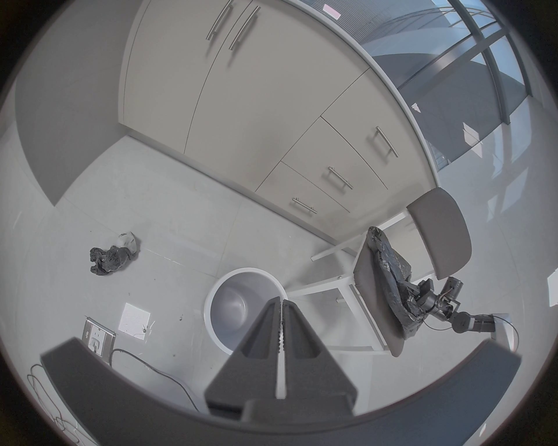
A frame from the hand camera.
The estimated depth of pixel (320, 333) from the camera is 68.8 cm.
In camera coordinates, pixel (390, 169) has a depth of 50.0 cm.
Pixel (157, 303) is at a depth of 37.6 cm.
Pixel (157, 303) and pixel (296, 257) are 68.3 cm apart.
Between pixel (296, 257) and pixel (365, 351), the one that comes first in depth is pixel (365, 351).
The z-distance from the camera to pixel (319, 116) is 40.4 cm.
Taking depth into account, pixel (319, 116) and pixel (365, 351) are 81.9 cm apart.
The actual distance between pixel (320, 333) and pixel (275, 107) is close to 103.1 cm.
